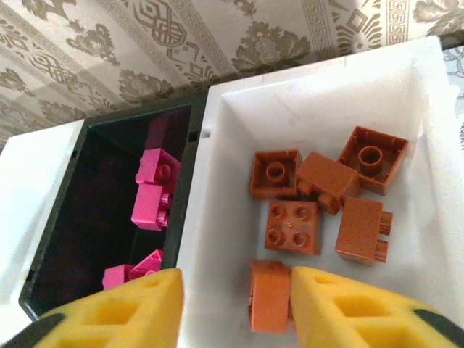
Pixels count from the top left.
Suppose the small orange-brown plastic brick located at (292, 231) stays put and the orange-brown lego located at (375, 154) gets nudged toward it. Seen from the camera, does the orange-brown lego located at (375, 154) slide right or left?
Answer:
left
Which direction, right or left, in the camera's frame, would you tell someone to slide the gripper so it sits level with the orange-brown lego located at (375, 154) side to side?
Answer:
right
